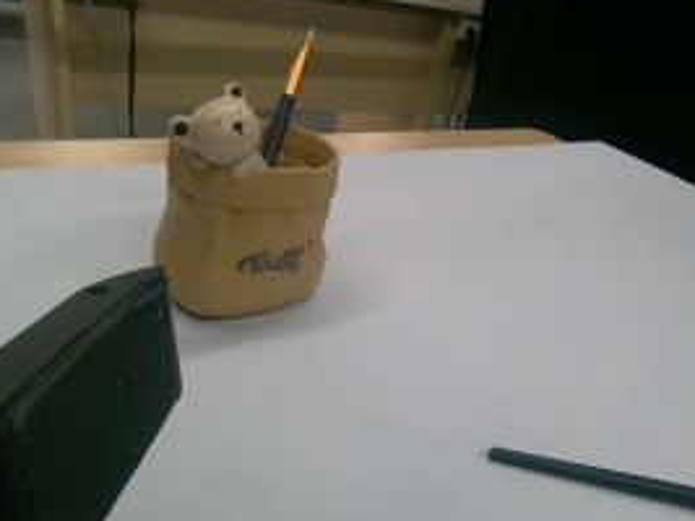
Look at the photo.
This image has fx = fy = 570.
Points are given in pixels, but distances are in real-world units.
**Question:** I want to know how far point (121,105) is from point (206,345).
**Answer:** 1.45 m

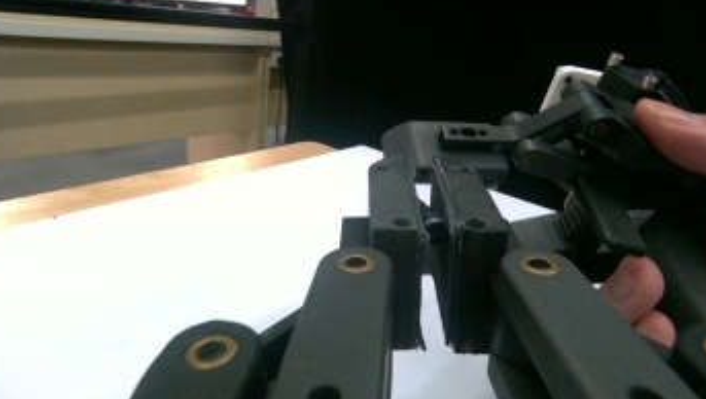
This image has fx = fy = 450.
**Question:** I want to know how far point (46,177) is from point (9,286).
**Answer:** 2.08 m

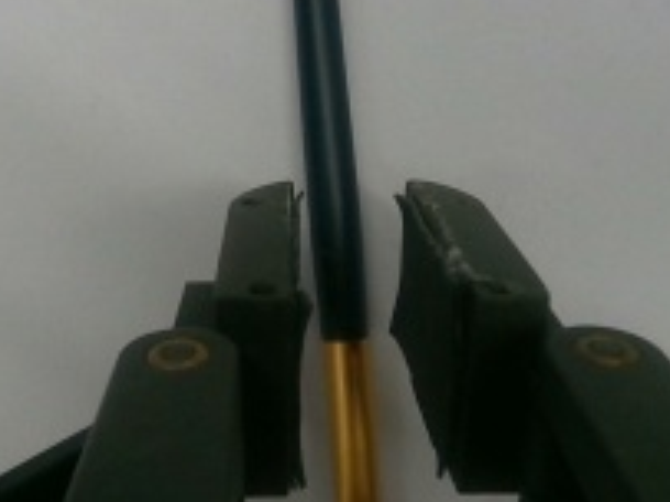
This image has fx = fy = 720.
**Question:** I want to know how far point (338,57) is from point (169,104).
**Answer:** 0.03 m

